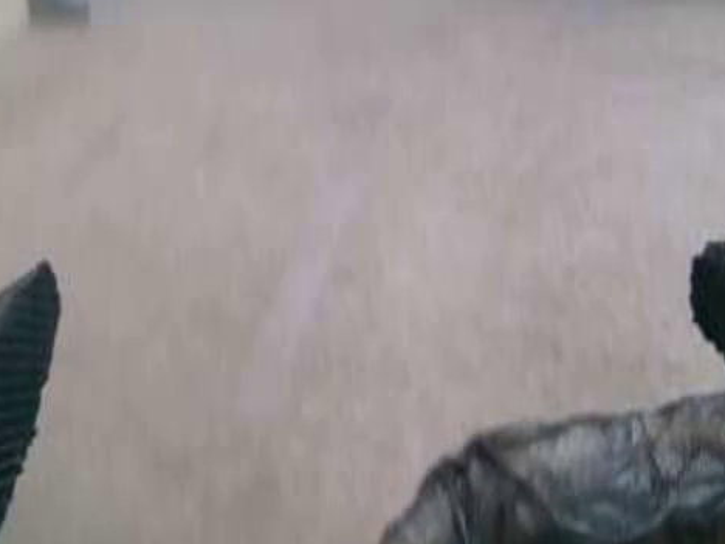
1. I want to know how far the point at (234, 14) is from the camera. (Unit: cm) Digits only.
131.2
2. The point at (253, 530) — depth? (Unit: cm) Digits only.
54.8
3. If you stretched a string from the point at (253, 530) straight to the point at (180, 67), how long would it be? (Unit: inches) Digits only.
29.8
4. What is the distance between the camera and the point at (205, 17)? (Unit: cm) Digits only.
132.1
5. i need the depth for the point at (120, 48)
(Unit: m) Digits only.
1.235
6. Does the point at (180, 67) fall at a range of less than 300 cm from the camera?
Yes.
